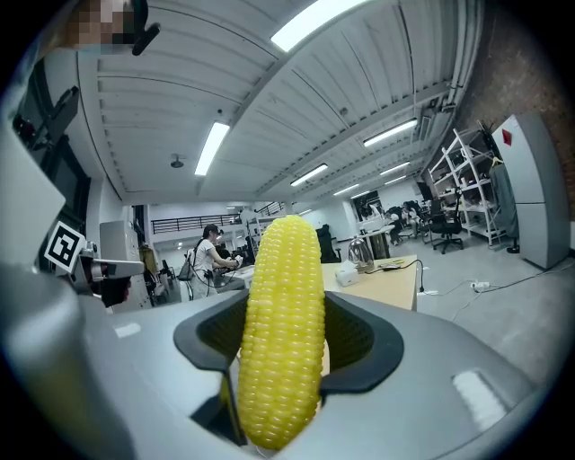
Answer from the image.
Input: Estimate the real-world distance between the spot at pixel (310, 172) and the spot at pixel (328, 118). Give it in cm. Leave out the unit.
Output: 139.2
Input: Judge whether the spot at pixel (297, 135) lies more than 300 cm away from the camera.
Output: no
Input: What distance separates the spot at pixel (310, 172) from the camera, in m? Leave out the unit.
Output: 3.188
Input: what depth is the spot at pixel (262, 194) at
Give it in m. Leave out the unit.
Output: 4.208
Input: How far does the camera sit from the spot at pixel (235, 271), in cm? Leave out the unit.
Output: 194.6
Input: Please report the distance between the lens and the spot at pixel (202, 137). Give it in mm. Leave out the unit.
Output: 1626
